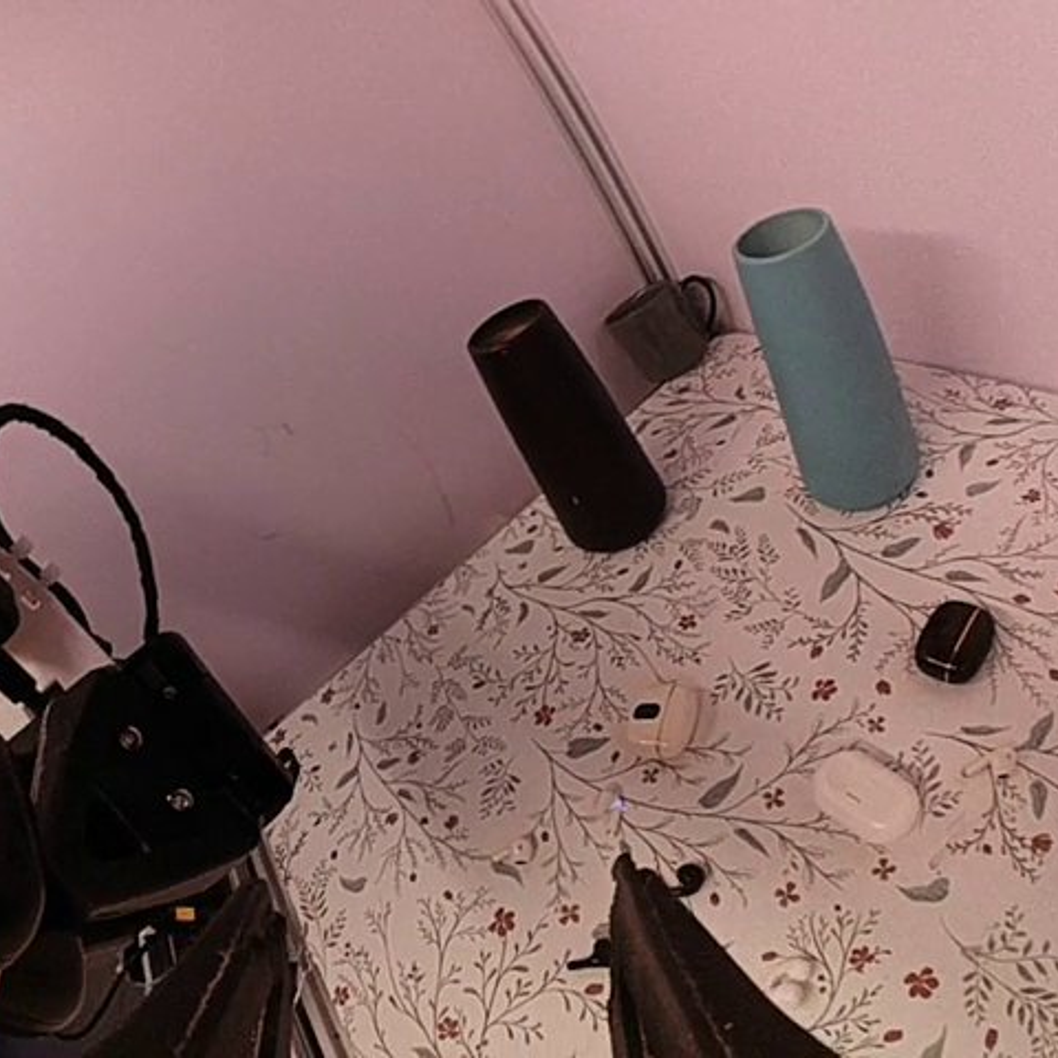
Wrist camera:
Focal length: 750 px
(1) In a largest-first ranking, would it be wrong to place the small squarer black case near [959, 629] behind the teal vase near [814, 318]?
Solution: no
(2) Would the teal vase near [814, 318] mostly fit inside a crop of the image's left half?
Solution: no
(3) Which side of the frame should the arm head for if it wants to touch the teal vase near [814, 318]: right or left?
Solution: right
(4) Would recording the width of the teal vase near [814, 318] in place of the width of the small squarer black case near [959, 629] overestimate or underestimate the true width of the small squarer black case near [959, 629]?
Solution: overestimate
